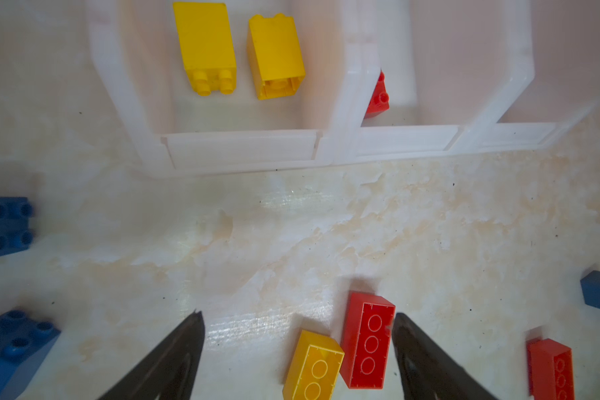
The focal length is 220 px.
Is the blue brick at (x=32, y=339) in the direction the gripper goes when it moves right in the camera image?
Answer: no
If the blue brick at (x=32, y=339) tows the oblong yellow plastic brick at (x=314, y=368) behind it, which way is the pair heading in the image, left or right?
Answer: left
